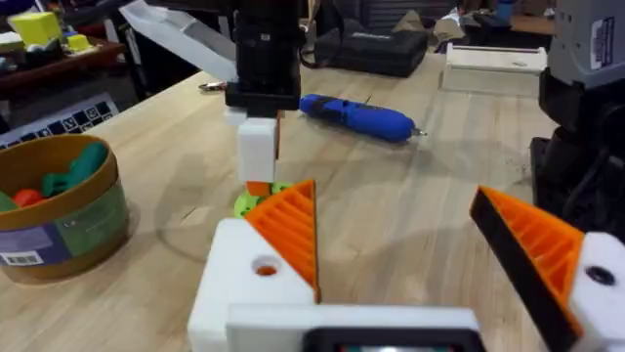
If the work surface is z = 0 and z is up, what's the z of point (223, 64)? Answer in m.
It's 0.186 m up.

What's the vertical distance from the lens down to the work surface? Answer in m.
It's 0.287 m up.

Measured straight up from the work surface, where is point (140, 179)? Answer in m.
Its height is 0.000 m.

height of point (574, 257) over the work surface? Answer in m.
Its height is 0.193 m.

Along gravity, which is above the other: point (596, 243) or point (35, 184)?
Point (596, 243) is higher.

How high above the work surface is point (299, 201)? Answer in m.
It's 0.197 m up.

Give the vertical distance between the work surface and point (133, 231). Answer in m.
It's 0.000 m up.

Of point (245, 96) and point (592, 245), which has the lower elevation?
Point (245, 96) is lower.

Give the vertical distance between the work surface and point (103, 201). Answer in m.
Its height is 0.068 m.

